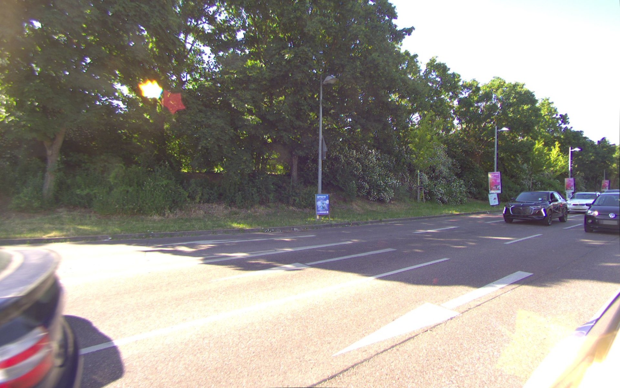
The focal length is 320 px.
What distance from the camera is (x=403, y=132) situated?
95.4 feet

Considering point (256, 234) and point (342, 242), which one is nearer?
point (342, 242)

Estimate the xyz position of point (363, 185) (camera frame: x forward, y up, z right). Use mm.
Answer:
(21013, 295, 3760)

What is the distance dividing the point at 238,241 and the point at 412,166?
19928 mm

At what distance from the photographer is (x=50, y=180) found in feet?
38.3

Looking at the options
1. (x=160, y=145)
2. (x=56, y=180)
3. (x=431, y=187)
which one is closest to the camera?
(x=56, y=180)

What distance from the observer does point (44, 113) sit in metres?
11.5

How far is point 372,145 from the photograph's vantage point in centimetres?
2710

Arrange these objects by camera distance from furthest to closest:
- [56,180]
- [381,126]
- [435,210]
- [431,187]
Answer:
[431,187] → [435,210] → [381,126] → [56,180]

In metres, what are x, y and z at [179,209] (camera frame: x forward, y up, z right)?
(13.35, -0.77, -5.29)

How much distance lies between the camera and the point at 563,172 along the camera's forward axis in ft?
170

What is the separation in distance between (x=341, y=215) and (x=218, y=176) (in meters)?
7.01

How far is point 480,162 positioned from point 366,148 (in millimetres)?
17172

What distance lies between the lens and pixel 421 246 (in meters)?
8.52

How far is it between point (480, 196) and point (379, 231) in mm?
22919

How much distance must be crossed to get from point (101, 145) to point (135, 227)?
7.09m

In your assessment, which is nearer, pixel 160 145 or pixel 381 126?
pixel 381 126

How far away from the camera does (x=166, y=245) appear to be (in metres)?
8.51

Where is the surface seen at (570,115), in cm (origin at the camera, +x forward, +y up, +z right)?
(4820, 1084, 3982)

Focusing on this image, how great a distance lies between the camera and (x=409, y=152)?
26378 mm

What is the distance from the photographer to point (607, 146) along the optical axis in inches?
1852

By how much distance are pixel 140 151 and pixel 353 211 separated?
35.7ft

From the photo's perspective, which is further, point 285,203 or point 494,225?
point 285,203
